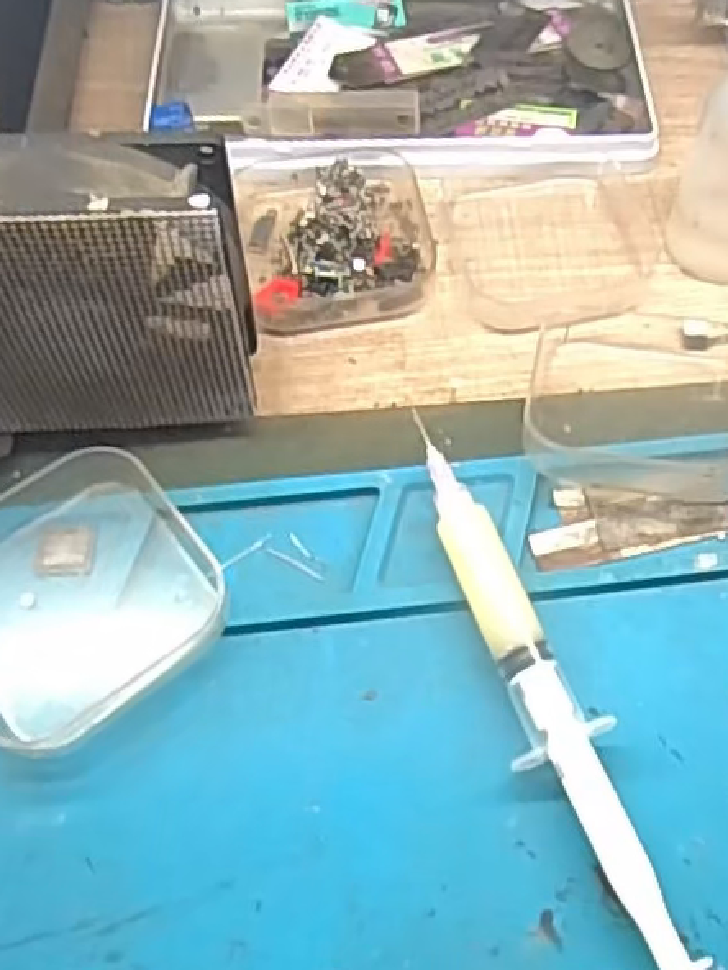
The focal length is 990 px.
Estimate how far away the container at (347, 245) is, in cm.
31.6
